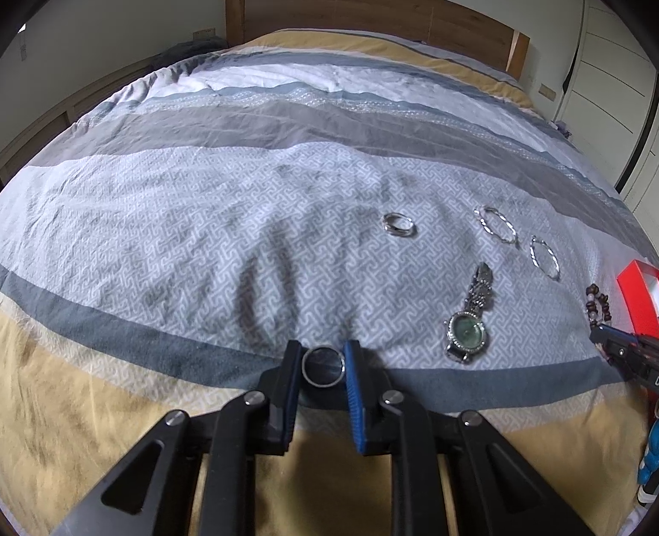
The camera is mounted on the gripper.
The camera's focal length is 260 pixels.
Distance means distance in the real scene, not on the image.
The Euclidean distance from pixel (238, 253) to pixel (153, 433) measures 9.9cm.
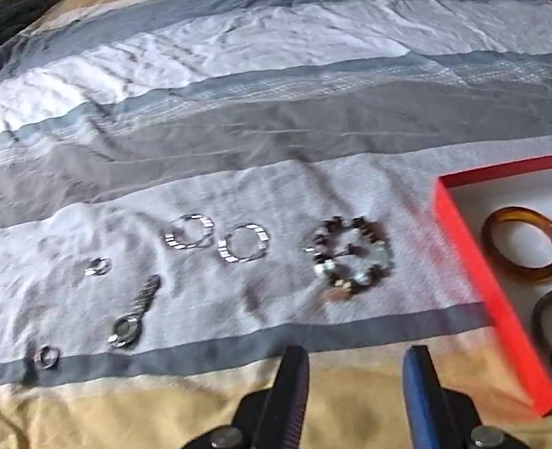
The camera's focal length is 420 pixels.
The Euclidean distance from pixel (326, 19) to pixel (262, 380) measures 70.1cm.
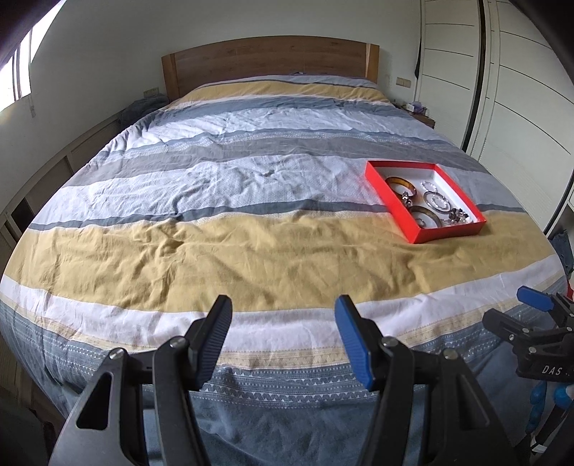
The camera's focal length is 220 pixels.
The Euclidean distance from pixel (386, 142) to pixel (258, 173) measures 44.2cm.
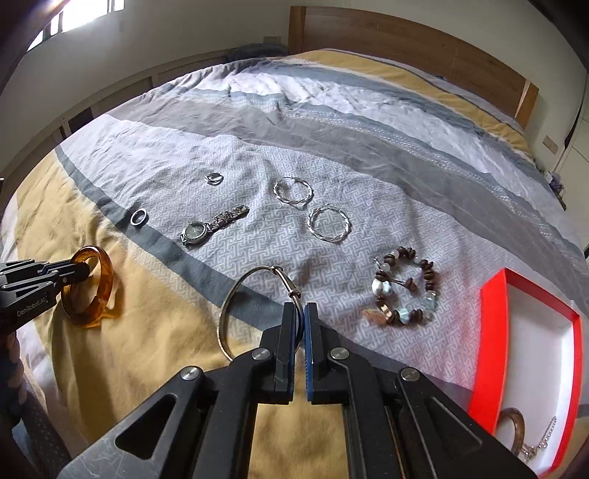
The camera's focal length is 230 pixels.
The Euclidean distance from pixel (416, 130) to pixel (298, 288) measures 48.5cm.
